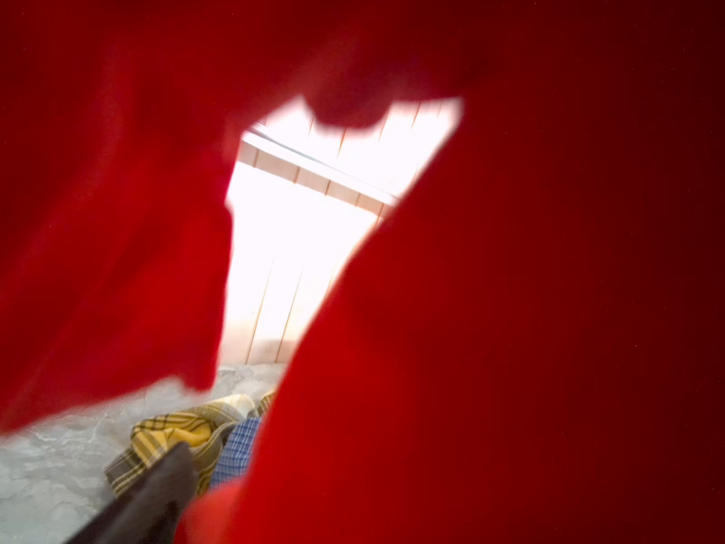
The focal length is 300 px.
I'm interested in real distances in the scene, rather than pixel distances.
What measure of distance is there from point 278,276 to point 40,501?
0.39m

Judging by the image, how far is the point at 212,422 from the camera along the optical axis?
364mm

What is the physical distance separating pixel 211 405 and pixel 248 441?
4.00 inches

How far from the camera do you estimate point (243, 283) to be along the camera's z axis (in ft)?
1.75

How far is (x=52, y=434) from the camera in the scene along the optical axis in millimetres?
312

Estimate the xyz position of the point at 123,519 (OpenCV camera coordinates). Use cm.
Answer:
(-5.1, 5.0, 6.0)

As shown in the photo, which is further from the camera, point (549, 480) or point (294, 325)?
point (294, 325)

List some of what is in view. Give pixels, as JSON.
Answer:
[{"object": "red cloth", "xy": [525, 330]}]

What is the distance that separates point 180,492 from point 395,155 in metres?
0.63

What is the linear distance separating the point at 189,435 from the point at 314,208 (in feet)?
1.26

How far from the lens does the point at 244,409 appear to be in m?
0.39

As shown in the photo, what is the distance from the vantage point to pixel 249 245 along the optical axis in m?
0.52

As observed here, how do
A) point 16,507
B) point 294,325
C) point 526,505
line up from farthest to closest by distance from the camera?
point 294,325
point 16,507
point 526,505

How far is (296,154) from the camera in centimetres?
46.6

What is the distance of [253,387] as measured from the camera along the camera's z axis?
0.51 m

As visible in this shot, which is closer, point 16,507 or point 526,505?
point 526,505

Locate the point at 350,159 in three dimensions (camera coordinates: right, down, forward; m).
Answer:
(-0.026, -0.194, 0.569)

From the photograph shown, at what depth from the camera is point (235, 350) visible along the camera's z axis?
0.57m
